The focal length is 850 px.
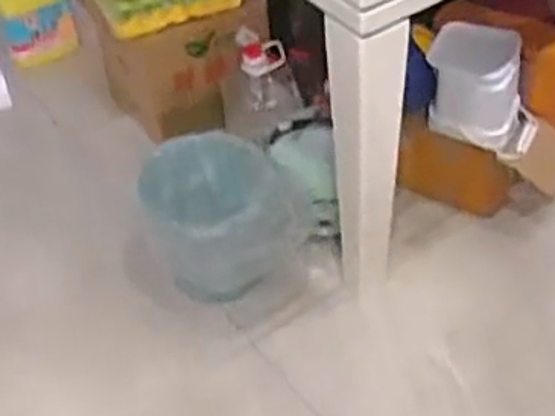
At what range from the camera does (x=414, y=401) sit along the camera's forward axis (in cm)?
159.9

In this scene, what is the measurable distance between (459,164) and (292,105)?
435mm

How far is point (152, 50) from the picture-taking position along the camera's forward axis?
80.49 inches

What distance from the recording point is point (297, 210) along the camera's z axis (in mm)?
1724

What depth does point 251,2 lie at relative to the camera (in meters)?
2.052

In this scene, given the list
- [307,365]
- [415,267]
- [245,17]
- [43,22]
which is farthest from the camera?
[43,22]

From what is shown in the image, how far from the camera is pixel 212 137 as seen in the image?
166.1 cm

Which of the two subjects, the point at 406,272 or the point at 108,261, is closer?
the point at 406,272

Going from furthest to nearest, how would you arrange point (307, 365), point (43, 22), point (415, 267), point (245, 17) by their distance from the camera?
point (43, 22) → point (245, 17) → point (415, 267) → point (307, 365)

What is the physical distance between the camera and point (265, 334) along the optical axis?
1.661m

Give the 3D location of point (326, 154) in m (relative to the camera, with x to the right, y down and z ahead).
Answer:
(0.099, -0.110, 1.740)

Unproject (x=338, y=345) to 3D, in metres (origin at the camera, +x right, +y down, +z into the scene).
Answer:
(0.119, 0.264, 1.663)

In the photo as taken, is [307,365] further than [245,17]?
No

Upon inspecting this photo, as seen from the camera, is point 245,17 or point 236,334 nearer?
point 236,334

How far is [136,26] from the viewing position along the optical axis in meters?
1.881

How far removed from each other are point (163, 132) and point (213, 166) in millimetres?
464

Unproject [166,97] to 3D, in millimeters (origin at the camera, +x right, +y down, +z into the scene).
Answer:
(-262, -265, 2079)

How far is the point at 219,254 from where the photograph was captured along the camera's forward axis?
1.676m

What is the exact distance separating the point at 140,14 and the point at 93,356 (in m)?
0.717

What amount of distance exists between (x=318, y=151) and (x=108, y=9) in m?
0.568

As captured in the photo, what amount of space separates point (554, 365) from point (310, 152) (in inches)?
25.37

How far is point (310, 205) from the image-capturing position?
5.759ft

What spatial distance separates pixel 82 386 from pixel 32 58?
1006mm
